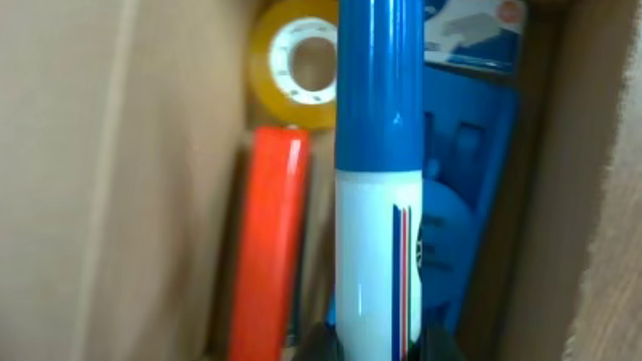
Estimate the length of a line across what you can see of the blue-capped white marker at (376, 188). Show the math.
Actual span ≈ 1.3 cm
Edges: (336, 188), (421, 188)
Apparent span = 421 − 336 = 85 px
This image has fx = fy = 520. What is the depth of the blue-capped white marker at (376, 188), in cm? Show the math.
Distance = focal length × actual span / apparent span = 520 × 1.3 / 85 = 8.0 cm
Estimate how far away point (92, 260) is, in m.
0.148
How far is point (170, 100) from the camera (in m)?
0.171
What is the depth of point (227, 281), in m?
0.248
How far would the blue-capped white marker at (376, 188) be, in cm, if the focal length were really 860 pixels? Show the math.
Distance = focal length × actual span / apparent span = 860 × 1.3 / 85 = 13.2 cm
